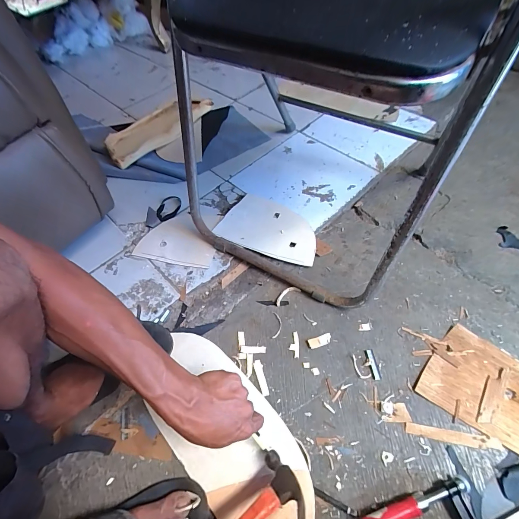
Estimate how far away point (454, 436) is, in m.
0.441
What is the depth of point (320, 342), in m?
0.545
